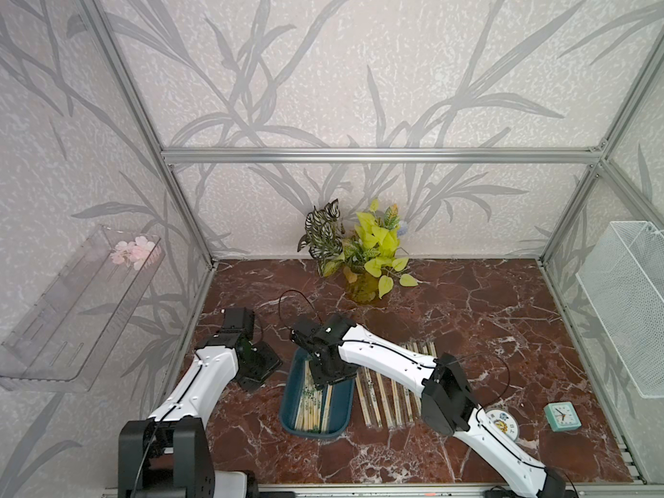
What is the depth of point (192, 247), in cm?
116.9
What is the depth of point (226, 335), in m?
0.642
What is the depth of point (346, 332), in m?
0.679
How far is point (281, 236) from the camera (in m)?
1.210
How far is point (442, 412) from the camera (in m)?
0.582
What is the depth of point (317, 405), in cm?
88.7
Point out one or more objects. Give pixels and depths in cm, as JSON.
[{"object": "artificial green potted plant", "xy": [366, 256], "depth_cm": 92.9}, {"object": "small teal alarm clock", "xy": [562, 416], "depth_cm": 86.2}, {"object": "pink artificial flower", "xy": [142, 254], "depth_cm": 77.0}]
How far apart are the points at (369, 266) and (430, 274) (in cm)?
36.6
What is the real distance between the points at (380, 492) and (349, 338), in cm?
38.0
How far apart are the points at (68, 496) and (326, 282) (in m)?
0.781
